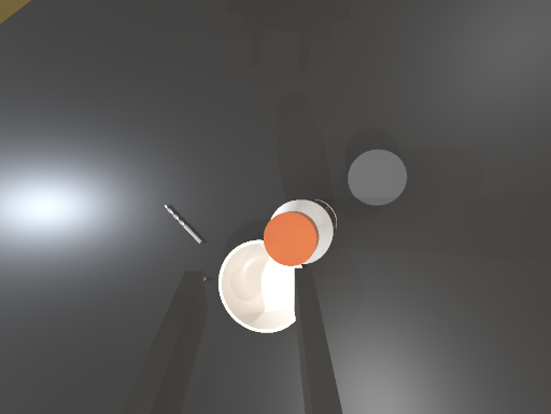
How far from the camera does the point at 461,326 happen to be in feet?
0.809

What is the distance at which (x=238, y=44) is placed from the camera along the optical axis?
28.6 centimetres

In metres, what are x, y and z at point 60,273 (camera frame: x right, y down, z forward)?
(-0.250, 0.077, 0.346)

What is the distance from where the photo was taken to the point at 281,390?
0.286 meters

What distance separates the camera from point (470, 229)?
0.243 metres

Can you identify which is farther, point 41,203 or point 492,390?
point 41,203

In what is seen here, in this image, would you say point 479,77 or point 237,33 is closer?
point 479,77

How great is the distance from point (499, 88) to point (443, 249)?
0.135 meters

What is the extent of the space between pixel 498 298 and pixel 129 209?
354 mm

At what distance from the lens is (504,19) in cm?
23.3

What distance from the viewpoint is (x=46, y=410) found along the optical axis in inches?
14.07

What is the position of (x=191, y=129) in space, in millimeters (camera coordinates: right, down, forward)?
(-85, -78, 301)

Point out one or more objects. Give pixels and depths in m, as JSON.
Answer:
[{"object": "cylinder", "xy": [377, 177], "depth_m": 0.235}, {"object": "bottle", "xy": [299, 232], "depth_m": 0.163}, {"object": "bowl", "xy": [257, 289], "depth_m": 0.284}]

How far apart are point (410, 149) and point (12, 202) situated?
0.449 metres

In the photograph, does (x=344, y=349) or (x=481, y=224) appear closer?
(x=481, y=224)

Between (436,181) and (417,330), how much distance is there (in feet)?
0.419

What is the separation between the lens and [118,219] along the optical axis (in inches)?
12.78

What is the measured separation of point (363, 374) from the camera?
0.267m
